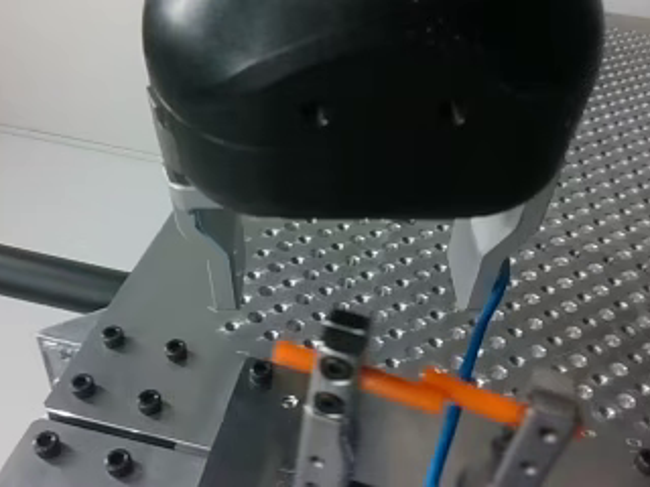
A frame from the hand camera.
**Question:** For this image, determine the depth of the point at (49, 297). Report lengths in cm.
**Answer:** 35.6 centimeters.

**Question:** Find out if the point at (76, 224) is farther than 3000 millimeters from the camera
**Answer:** Nope.

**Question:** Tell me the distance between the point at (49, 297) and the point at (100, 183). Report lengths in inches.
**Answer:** 49.7 inches.

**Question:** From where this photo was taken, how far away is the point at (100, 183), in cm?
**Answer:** 154.0 centimeters.

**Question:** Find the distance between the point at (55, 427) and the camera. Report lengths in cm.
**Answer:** 24.8 centimeters.

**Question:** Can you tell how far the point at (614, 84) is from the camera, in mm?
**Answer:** 606 millimeters.

